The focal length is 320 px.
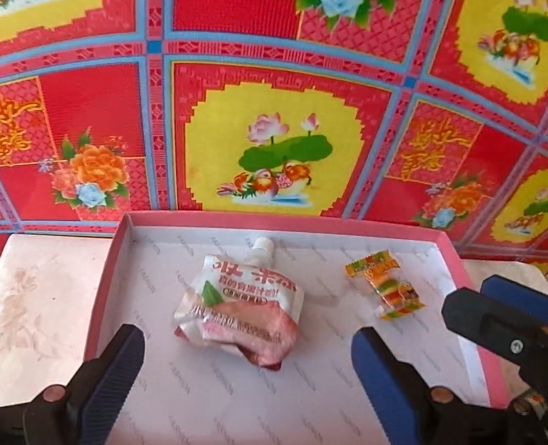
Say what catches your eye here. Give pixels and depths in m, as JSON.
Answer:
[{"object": "pink-rimmed tray", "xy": [109, 285], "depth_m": 0.180}, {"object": "pale marble tabletop", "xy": [24, 321], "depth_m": 0.163}, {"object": "pink-and-white jelly pouch", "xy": [244, 311], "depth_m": 0.175}, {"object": "small orange candy packet", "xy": [387, 288], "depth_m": 0.221}]

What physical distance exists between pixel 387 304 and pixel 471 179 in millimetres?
128

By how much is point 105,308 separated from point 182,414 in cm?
8.1

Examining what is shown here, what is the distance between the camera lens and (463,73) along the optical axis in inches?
6.23

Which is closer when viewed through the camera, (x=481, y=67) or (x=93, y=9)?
(x=93, y=9)

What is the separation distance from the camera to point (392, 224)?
25.5cm

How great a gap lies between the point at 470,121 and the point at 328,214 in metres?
0.134

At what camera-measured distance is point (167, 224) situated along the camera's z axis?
0.737 feet

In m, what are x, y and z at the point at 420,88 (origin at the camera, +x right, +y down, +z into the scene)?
(0.093, -0.085, 0.168)

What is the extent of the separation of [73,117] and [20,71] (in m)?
0.049

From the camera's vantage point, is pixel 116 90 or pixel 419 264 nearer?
pixel 116 90

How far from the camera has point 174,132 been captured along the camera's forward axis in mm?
178

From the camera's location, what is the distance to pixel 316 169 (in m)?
0.210

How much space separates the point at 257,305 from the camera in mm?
181

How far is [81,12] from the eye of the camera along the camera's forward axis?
111 mm

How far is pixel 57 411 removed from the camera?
0.172 feet

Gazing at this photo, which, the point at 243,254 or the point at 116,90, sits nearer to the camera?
the point at 116,90

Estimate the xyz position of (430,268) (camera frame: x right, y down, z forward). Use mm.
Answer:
(150, 41, 269)
